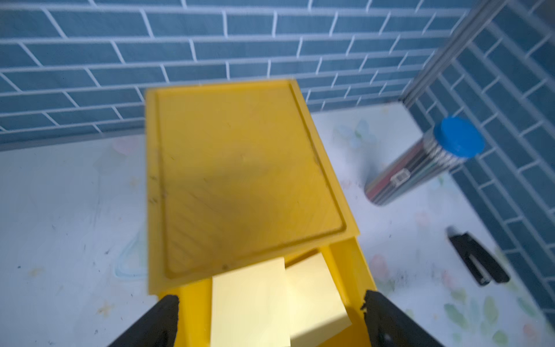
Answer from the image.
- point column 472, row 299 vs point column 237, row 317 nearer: point column 237, row 317
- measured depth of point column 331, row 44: 435mm
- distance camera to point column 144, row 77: 386mm
